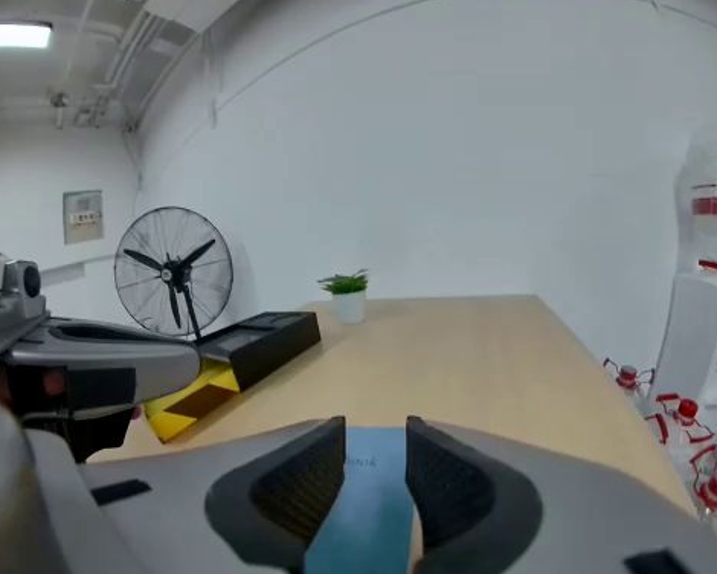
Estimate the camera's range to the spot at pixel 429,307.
Roughly 74.4 cm from the viewpoint.
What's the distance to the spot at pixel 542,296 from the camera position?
About 67.7 cm from the camera.
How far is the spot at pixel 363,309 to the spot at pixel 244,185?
About 107.7 cm.
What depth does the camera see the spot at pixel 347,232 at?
About 99.2 cm.
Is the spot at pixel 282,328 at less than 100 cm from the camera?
yes
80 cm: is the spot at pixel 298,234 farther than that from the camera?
yes
